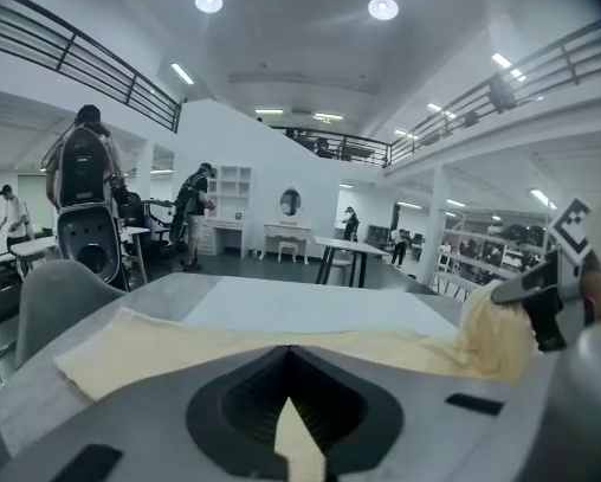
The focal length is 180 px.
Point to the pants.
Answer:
(297, 441)

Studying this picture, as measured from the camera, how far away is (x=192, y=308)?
374mm

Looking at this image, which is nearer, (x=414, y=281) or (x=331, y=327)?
(x=331, y=327)

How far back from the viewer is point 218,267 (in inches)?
110.56

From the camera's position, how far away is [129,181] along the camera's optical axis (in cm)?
534.4

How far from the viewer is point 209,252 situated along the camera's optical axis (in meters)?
3.416

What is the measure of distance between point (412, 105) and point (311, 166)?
4.936 m

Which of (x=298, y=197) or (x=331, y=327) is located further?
(x=298, y=197)

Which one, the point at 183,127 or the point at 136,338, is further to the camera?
the point at 183,127

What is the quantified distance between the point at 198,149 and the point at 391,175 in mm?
5146

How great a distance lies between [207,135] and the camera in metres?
3.529

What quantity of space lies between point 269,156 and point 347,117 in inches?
224.90

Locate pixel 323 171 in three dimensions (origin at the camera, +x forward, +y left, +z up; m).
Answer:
(3.852, -0.516, 1.541)

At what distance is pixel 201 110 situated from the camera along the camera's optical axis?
3455mm

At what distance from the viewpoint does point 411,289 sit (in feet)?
9.717

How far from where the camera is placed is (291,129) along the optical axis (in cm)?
523.4

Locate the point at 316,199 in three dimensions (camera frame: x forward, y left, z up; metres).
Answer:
(3.915, -0.354, 0.912)

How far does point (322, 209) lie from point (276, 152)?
62.86 inches
